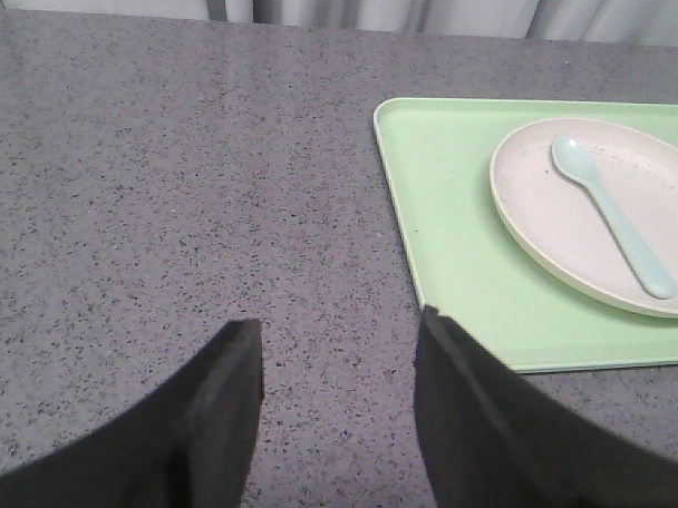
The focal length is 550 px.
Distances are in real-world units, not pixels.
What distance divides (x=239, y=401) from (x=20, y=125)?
412mm

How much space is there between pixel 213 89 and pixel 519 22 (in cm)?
35.1

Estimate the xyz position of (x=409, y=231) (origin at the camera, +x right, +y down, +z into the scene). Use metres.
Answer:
(0.051, -0.017, 0.395)

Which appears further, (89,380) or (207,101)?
(207,101)

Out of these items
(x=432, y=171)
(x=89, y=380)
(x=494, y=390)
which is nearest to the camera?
(x=494, y=390)

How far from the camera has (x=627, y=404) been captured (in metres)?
0.33

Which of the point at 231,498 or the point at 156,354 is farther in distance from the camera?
the point at 156,354

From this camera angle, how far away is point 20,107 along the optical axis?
0.43 metres

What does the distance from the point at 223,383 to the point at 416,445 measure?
9.12 inches

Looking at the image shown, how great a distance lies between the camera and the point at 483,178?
44.2cm

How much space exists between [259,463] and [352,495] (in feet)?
0.16

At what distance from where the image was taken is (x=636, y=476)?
0.211ft

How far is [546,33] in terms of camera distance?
61.8 centimetres

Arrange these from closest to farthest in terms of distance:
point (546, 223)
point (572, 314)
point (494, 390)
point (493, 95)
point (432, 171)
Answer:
point (494, 390) → point (572, 314) → point (546, 223) → point (432, 171) → point (493, 95)

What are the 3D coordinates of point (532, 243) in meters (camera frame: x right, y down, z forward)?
(0.140, -0.008, 0.397)

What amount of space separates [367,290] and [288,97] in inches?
8.51

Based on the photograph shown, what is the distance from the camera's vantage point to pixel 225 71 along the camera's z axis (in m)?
0.50

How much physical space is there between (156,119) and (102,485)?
1.384 ft

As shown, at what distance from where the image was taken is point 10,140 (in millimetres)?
408

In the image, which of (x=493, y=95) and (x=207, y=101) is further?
(x=493, y=95)

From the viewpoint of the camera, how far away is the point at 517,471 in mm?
71

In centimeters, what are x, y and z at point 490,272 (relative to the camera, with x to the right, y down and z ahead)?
(10.4, 1.3, 38.0)

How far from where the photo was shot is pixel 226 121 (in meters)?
0.45
